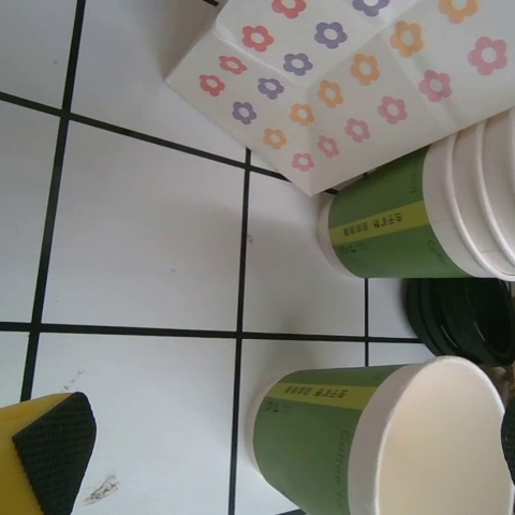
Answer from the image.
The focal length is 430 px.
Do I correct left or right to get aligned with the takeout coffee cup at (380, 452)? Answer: Looks like right.
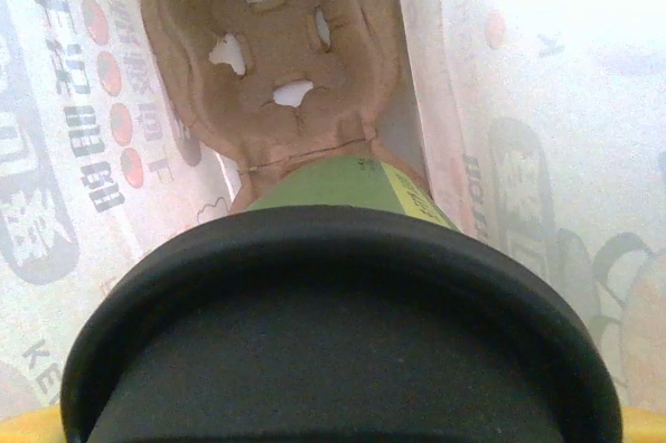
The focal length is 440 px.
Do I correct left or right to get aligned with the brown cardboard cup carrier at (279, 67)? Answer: Looks like left.
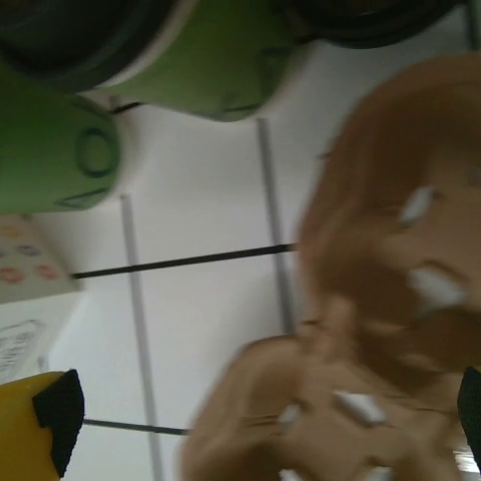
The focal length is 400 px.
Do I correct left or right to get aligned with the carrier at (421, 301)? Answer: Looks like right.
